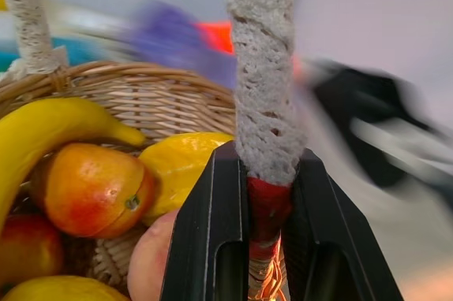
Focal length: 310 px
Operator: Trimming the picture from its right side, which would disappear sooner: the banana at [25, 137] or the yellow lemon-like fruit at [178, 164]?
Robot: The yellow lemon-like fruit.
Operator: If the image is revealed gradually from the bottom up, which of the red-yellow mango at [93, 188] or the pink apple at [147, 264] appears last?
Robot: The red-yellow mango.
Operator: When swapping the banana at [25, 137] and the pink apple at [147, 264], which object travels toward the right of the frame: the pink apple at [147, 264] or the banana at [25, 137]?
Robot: The banana.
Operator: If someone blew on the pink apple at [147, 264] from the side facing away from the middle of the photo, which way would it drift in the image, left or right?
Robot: Right.
